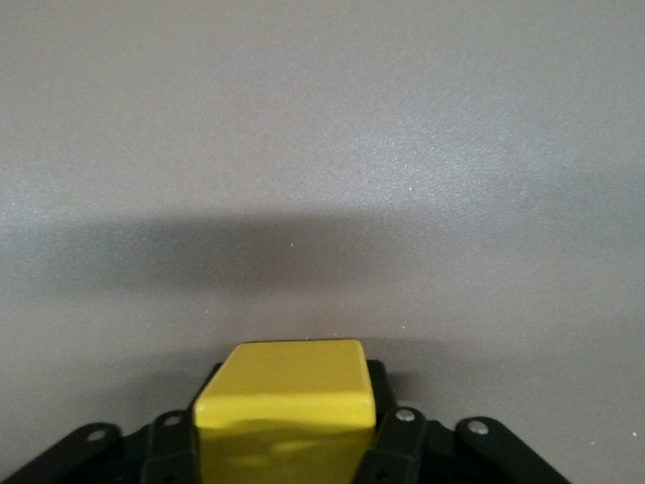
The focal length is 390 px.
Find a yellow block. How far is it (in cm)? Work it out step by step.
Pixel: (285, 413)
Edge pixels: (194, 411), (375, 411)
Apparent span = 375 - 194 = 181 px
Actual span ≈ 5.1 cm
Distance from the camera = focal length * actual span / apparent span = 390 * 5.1 / 181 = 11.0 cm
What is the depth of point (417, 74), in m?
0.142
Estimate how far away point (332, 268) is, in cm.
14.8
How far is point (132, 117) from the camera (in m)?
0.146
